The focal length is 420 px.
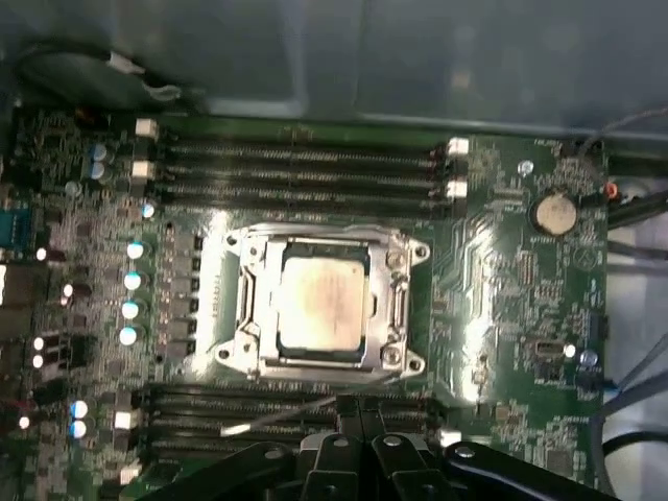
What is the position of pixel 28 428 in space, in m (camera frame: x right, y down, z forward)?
(-0.147, 0.084, 0.199)

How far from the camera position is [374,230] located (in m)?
0.205

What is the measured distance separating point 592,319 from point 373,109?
15.0cm

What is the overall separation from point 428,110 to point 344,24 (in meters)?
0.075

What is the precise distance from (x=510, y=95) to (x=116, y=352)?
0.217 m

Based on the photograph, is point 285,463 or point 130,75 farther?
point 130,75

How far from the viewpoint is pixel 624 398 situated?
0.178 m

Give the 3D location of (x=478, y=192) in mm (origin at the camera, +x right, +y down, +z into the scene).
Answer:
(75, -32, 210)

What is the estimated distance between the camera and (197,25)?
142 millimetres

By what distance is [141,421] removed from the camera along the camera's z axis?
0.189 meters

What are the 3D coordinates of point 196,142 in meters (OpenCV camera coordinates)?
(-0.067, -0.056, 0.206)

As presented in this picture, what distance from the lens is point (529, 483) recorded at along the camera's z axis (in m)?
0.094

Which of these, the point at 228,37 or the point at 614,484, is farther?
the point at 614,484

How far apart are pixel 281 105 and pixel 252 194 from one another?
1.81 inches

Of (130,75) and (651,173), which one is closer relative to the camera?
(130,75)

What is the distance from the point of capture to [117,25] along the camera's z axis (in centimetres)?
14.4

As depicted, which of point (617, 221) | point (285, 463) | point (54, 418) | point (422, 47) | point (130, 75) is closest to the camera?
point (285, 463)

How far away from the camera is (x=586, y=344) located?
207 millimetres

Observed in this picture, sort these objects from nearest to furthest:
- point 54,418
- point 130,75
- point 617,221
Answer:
point 130,75 < point 54,418 < point 617,221

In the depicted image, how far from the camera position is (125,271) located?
0.204m

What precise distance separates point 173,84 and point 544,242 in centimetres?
19.5

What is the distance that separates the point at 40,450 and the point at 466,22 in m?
0.258

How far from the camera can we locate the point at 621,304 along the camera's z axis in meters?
0.222
